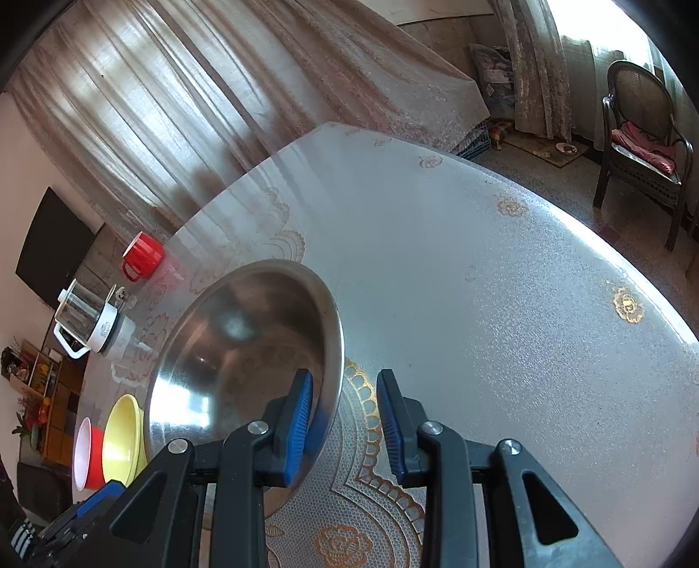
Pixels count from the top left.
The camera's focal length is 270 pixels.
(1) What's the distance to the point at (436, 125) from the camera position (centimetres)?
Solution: 124.7 centimetres.
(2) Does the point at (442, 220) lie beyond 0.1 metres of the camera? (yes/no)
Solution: Yes.
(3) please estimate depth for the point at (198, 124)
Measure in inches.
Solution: 44.6 inches.
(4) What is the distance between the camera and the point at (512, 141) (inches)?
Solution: 55.8 inches.
